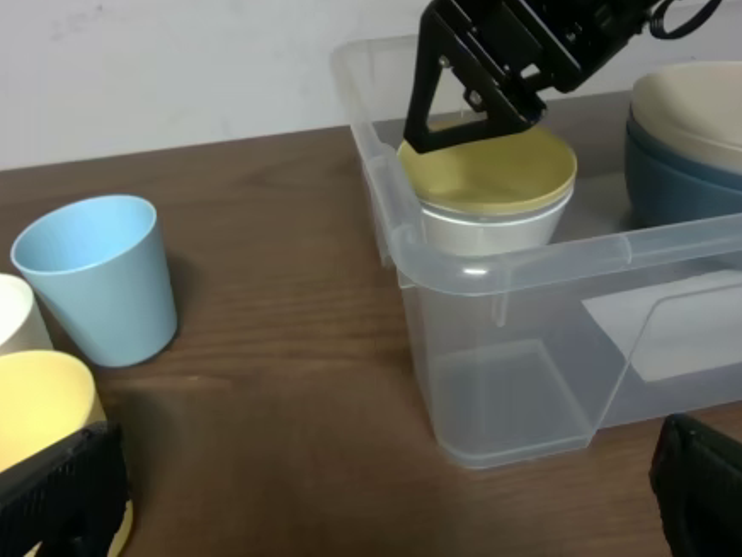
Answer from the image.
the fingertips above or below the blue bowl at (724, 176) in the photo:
below
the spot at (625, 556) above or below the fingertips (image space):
below
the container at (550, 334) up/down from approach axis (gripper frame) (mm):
down: 49
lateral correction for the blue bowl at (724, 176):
right
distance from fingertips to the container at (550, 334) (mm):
133
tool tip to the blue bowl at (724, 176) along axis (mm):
231
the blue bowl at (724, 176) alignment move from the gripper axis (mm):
right: 198, down: 27
